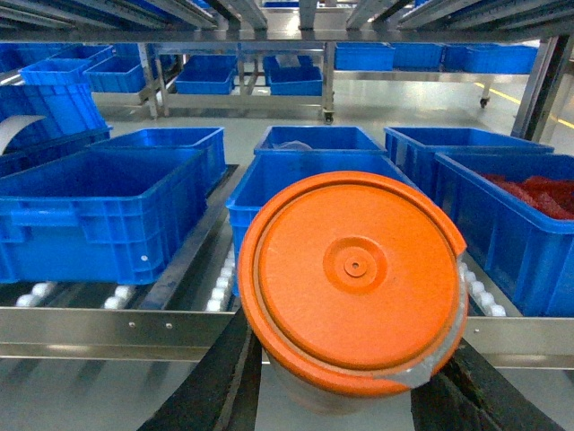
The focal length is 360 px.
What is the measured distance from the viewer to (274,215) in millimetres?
71

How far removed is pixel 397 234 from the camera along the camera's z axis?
6.9 cm

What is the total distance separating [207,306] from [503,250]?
0.507 m

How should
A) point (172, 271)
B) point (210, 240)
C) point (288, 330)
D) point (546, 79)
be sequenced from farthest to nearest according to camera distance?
point (546, 79) > point (210, 240) > point (172, 271) > point (288, 330)

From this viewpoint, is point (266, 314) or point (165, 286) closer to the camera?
point (266, 314)

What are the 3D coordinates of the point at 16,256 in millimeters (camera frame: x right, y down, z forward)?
(-470, 54, 610)

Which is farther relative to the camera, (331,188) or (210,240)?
(210,240)

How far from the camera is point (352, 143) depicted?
136.6cm

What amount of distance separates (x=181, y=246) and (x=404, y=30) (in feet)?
3.183

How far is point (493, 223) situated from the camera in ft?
2.060

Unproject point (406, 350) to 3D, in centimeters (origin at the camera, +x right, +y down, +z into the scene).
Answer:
(2.0, 2.2, 6.3)

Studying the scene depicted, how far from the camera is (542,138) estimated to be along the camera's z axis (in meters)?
1.058

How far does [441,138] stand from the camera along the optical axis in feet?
4.442

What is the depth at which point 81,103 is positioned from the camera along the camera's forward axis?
1.236m

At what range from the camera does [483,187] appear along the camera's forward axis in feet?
2.177

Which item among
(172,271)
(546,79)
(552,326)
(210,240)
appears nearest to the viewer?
(552,326)

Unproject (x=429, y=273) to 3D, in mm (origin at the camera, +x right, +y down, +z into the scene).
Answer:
(25, 9, 67)

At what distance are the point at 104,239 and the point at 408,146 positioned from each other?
0.828 m

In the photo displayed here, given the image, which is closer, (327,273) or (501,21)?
(327,273)

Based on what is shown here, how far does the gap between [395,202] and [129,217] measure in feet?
1.903

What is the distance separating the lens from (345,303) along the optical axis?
66 mm
